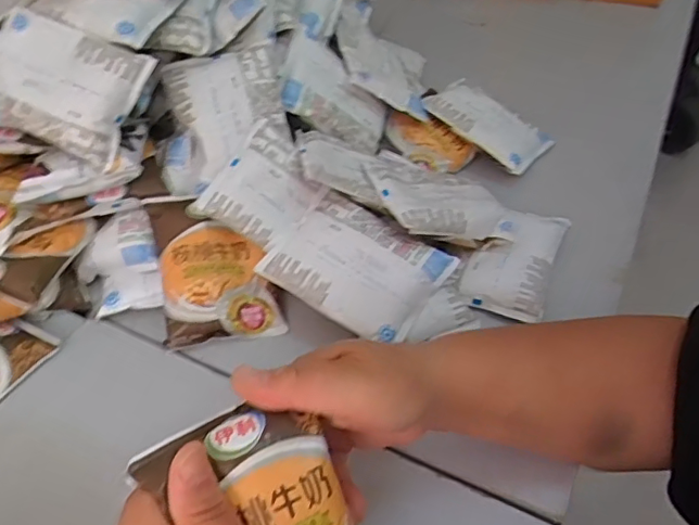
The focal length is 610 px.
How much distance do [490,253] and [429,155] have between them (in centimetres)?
14.5

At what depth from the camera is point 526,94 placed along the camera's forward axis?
44.81 inches

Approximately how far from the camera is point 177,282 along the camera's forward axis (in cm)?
47.9

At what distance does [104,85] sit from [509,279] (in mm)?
349

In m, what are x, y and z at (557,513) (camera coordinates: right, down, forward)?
(0.132, 0.159, 0.386)

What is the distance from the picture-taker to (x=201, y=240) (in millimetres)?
489

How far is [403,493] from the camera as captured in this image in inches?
15.80

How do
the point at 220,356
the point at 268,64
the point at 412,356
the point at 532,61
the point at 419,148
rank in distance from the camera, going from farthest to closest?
the point at 532,61, the point at 419,148, the point at 268,64, the point at 220,356, the point at 412,356

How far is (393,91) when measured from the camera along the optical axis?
59.9 centimetres

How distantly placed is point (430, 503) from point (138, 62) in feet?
1.241

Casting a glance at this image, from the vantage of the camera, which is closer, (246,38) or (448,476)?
(448,476)

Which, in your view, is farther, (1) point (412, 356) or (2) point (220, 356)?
(2) point (220, 356)

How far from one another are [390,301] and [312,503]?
19.8cm

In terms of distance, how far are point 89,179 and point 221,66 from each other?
14.6 cm

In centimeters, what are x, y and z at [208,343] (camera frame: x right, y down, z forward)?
(-11.1, 6.4, 47.9)

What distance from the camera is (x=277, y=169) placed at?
19.82 inches

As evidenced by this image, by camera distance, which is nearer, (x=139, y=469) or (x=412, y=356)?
(x=139, y=469)

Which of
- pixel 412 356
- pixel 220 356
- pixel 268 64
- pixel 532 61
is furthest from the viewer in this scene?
pixel 532 61

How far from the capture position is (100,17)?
476 mm

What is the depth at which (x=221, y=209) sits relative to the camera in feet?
1.602

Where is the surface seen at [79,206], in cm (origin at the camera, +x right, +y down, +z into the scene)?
(-21.8, -4.5, 49.2)

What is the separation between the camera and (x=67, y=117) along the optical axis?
45.7 cm

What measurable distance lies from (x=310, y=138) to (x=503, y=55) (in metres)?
0.611
